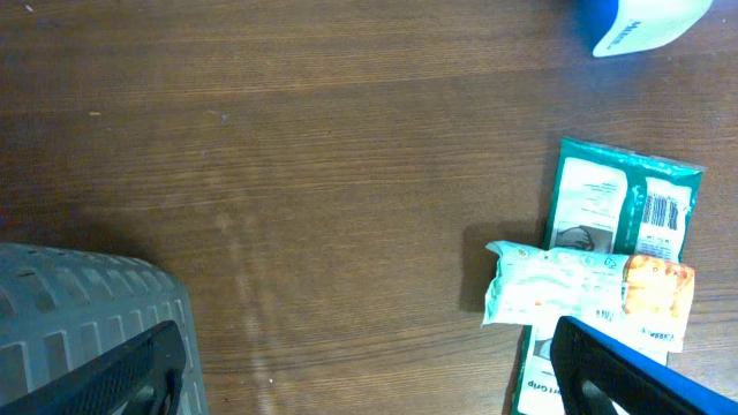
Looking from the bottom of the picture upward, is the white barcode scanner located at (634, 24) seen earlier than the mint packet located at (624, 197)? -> no
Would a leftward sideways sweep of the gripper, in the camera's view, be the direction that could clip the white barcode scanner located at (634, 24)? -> no
